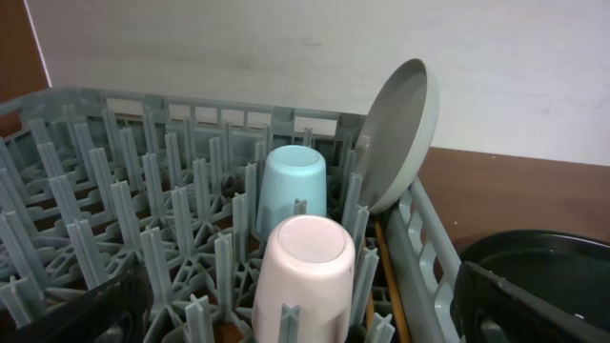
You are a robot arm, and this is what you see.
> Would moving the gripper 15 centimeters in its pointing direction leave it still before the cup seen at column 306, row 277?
No
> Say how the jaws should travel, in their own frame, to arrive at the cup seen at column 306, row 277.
0.1 centimeters to the right, 6.5 centimeters down, 6.6 centimeters forward
